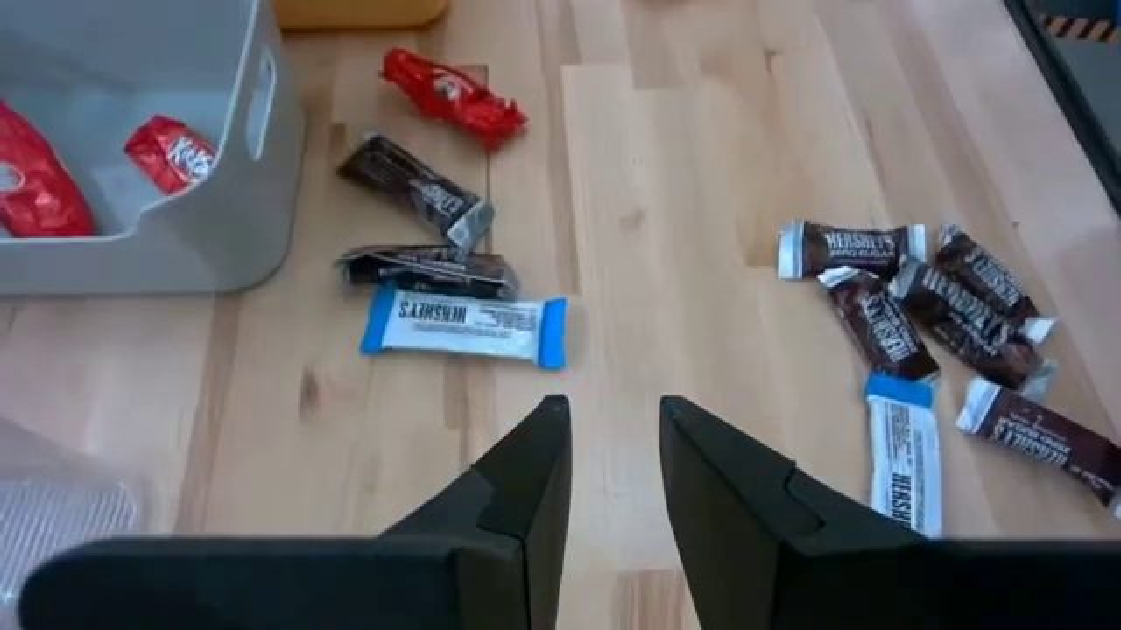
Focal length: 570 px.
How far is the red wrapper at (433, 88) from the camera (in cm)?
30.2
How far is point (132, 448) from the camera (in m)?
0.240
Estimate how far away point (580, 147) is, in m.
0.319
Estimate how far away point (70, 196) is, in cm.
26.1
